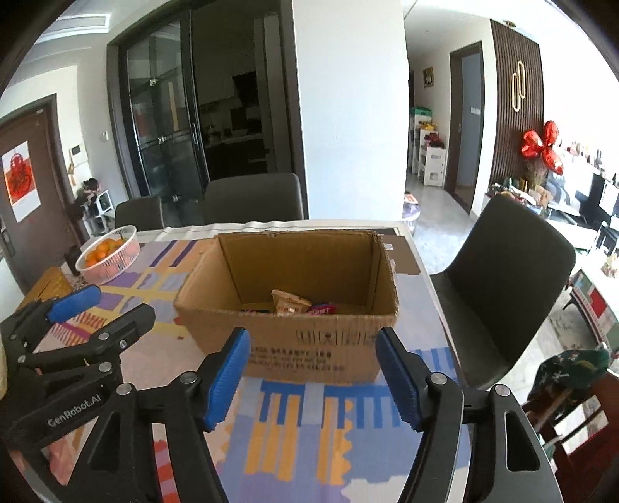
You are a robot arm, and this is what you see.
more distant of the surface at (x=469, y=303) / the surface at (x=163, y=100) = surface at (x=163, y=100)
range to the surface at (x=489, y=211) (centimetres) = 58
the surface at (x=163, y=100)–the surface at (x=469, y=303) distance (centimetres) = 216
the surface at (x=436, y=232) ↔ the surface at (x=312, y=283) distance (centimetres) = 210
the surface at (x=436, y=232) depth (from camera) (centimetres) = 207
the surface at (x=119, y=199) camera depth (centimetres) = 157
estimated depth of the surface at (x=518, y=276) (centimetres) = 46
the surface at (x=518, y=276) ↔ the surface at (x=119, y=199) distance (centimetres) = 263
